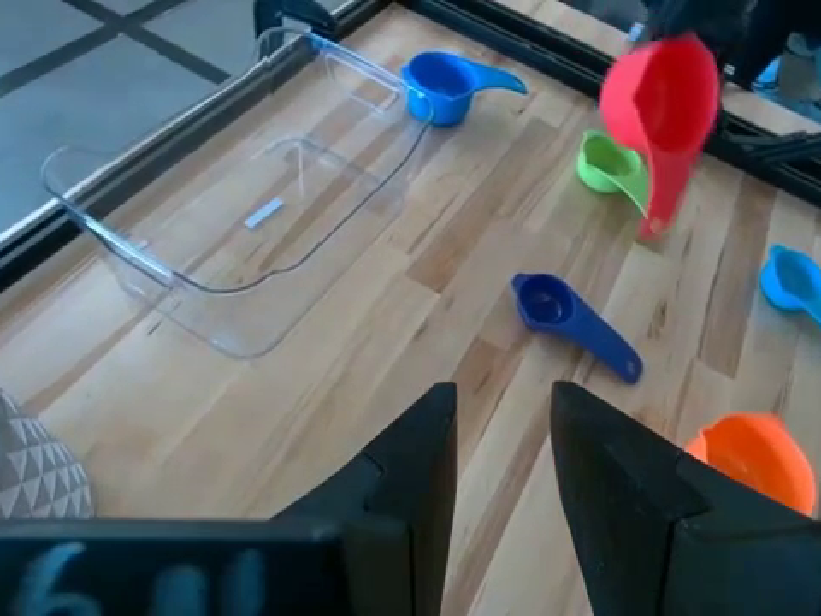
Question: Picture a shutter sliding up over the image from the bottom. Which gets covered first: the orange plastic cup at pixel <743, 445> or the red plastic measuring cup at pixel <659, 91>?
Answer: the orange plastic cup

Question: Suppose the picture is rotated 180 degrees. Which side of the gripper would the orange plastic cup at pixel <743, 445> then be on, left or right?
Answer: left

